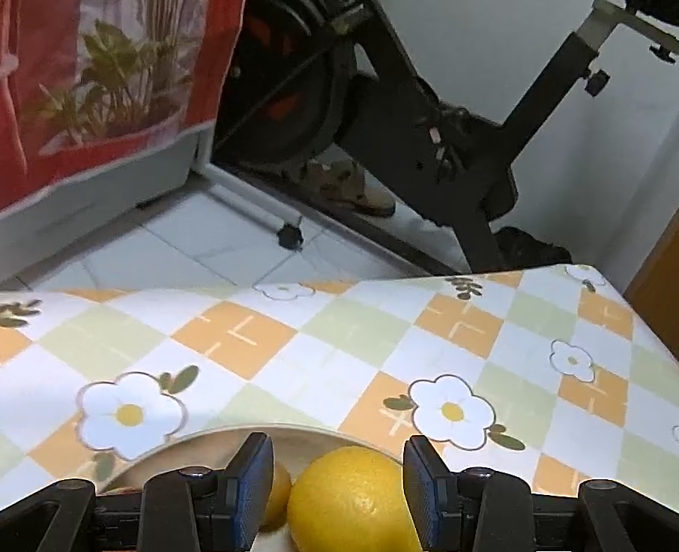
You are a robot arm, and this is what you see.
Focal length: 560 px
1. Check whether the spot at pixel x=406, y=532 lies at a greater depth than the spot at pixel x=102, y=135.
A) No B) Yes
A
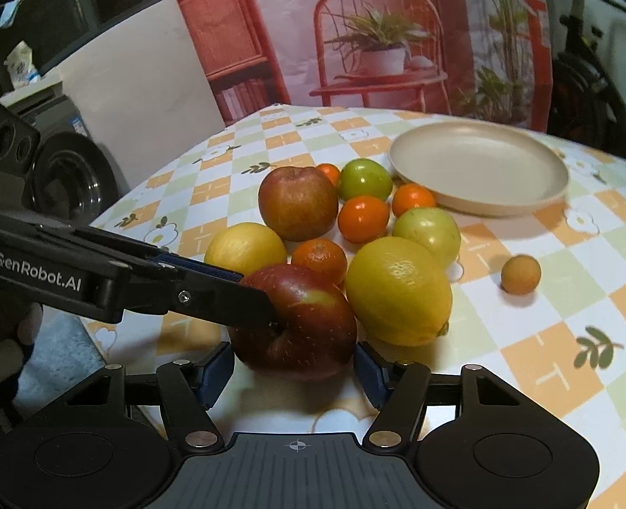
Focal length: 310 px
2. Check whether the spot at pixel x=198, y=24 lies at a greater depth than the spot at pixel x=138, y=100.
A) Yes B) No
B
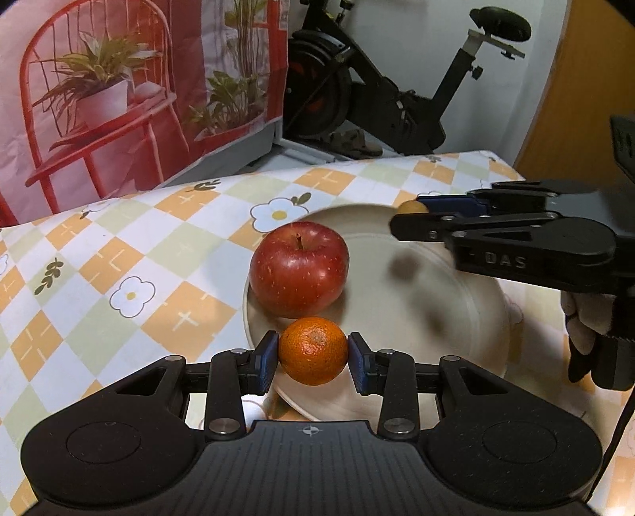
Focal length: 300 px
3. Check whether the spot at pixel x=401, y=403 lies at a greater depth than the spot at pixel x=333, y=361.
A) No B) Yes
A
